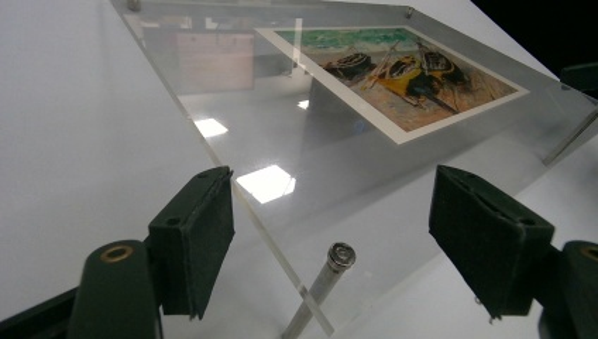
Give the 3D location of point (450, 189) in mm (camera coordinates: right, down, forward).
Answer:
(44, 6, 89)

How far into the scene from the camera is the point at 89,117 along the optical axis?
15.4 cm

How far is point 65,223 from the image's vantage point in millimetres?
125

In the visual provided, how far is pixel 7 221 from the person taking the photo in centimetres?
11.9

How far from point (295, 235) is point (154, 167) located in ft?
0.258

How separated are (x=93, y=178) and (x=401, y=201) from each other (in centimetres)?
17.2

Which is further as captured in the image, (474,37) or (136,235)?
(474,37)

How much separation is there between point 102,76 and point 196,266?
15.5 centimetres

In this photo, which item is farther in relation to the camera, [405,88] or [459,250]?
[405,88]

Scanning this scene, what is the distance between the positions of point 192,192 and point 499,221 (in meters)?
0.073

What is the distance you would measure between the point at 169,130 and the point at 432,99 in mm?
155

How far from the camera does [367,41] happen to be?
0.785 feet

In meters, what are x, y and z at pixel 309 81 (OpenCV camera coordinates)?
(0.006, -0.053, 0.182)

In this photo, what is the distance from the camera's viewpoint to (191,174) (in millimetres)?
158

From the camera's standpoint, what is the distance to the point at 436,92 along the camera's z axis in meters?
0.197

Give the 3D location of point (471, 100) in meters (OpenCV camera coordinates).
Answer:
(0.113, -0.045, 0.199)

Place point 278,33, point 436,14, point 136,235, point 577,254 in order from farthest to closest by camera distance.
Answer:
point 436,14, point 278,33, point 136,235, point 577,254

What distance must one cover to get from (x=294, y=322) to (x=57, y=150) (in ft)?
0.431

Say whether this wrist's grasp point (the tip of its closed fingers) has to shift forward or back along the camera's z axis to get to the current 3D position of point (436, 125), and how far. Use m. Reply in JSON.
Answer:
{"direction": "forward", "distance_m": 0.051}

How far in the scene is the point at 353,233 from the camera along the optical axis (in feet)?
0.561

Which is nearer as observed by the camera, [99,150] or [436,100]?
[99,150]

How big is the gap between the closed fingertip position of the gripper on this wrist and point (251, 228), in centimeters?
5.6

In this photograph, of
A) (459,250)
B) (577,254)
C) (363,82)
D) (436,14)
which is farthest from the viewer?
(436,14)

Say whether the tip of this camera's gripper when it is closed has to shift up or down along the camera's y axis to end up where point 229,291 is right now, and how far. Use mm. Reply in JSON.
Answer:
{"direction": "down", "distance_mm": 46}

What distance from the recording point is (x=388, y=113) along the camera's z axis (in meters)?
0.162

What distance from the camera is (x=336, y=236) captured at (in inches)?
6.51

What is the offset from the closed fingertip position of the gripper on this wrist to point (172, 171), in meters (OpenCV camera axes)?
(-0.074, -0.007, 0.042)
